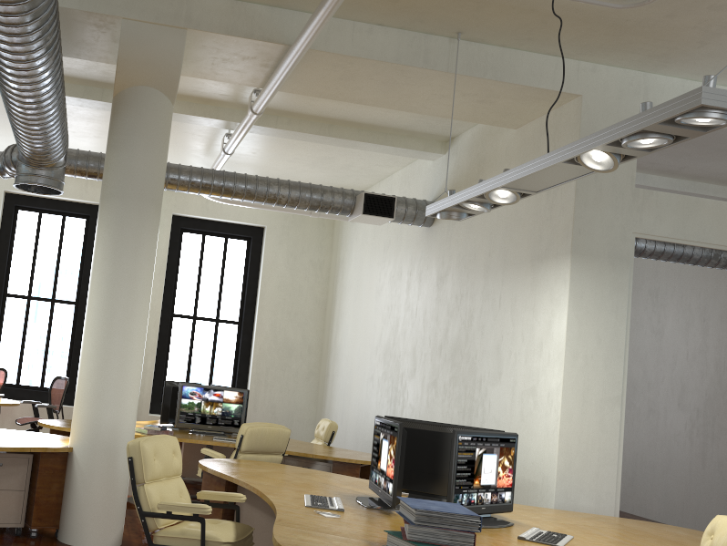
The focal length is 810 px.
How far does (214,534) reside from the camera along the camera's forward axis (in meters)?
4.64

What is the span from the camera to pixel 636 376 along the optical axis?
13.8 m

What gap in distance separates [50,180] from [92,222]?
16.7 ft

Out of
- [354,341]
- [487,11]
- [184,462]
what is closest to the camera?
[487,11]

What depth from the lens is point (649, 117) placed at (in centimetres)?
428

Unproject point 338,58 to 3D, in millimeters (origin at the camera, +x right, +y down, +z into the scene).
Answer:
(-217, -1771, 6817)

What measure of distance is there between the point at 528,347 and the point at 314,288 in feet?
21.2

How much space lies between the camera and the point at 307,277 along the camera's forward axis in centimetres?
1364

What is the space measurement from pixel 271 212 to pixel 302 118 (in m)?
4.33

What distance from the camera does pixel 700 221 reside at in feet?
25.1

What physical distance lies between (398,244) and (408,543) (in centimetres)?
738

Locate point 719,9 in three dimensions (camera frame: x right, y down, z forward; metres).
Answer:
(2.49, -1.88, 6.45)

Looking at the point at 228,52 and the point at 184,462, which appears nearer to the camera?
the point at 228,52

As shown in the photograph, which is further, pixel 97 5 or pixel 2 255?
pixel 2 255

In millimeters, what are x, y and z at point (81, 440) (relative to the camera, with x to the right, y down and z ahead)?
(-2191, 1320, 6043)

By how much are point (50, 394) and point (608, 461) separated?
698cm

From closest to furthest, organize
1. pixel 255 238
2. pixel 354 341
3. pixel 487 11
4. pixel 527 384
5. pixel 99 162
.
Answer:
pixel 487 11, pixel 527 384, pixel 99 162, pixel 354 341, pixel 255 238

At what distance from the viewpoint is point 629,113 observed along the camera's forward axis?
7541 mm

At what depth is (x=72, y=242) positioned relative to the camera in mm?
18956

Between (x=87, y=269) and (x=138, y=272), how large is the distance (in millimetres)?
6846

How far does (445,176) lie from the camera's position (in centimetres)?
986

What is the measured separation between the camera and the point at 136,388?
6283mm

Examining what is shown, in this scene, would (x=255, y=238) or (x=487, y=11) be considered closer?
(x=487, y=11)
